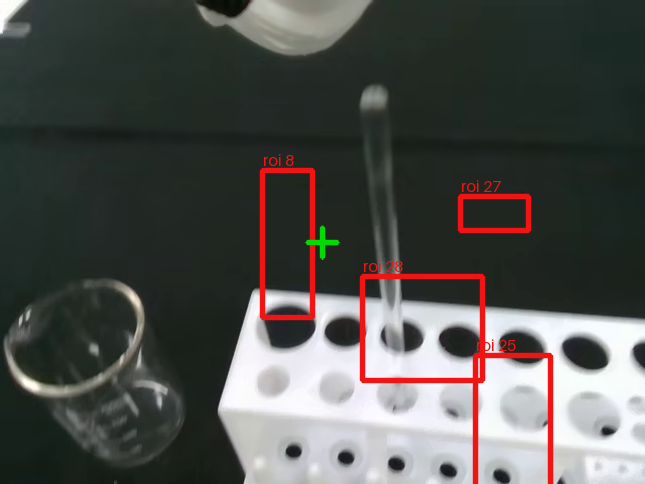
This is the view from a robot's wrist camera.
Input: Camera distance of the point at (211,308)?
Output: 43.1 centimetres
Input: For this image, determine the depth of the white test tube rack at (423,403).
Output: 27.8 centimetres
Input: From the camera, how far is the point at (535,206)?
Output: 47.5 centimetres
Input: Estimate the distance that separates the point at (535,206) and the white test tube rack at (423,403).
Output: 25.0 centimetres
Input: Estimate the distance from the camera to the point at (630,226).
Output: 45.6 centimetres
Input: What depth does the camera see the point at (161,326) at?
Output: 42.5 centimetres
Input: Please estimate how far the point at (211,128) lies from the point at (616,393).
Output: 41.4 centimetres
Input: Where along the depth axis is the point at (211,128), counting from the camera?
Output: 57.1 centimetres
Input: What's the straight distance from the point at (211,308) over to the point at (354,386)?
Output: 17.3 centimetres
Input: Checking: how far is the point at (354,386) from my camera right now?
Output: 28.7 centimetres
